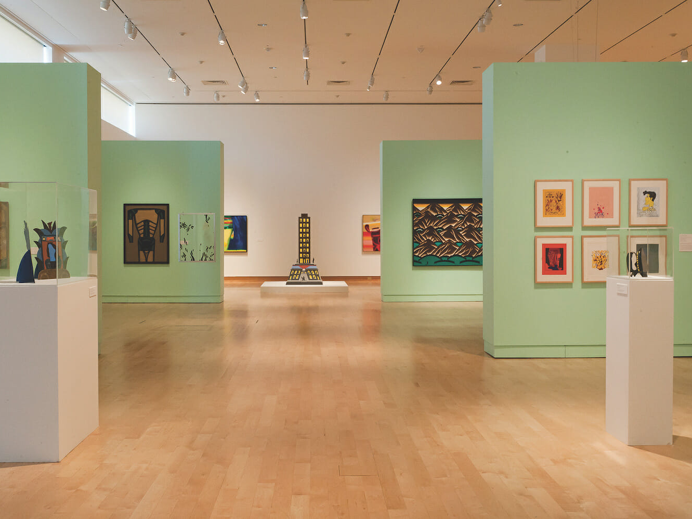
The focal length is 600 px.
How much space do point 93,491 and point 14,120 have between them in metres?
6.70

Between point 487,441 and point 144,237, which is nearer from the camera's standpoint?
point 487,441

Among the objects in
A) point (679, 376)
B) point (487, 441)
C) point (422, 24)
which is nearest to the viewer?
point (487, 441)

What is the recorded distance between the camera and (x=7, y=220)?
4628mm

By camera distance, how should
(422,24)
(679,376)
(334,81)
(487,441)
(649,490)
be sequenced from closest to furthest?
(649,490), (487,441), (679,376), (422,24), (334,81)

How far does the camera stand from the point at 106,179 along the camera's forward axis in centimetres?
1621

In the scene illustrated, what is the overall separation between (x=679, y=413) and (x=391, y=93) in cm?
1715

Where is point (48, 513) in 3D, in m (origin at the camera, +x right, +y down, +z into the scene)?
(-1.86, 1.59, 3.75)

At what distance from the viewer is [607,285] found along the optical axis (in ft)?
17.7

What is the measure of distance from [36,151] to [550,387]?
777 cm

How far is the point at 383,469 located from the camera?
4508 millimetres

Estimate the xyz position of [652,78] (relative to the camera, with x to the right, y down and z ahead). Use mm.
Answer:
(4412, -2600, 8806)

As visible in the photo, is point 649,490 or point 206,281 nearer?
point 649,490

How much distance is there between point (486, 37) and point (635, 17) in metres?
3.27

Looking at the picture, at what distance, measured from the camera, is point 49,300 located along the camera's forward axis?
15.2ft

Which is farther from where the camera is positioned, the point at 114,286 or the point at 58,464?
the point at 114,286

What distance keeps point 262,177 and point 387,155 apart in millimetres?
7663

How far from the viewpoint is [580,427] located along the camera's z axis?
5.54m

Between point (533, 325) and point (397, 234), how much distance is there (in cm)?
793

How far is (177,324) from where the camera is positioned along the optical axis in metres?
12.0

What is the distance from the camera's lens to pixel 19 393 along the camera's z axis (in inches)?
182

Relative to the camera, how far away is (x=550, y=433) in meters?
5.37

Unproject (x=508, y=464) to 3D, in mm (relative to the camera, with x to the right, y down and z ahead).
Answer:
(1231, 1554, 4623)
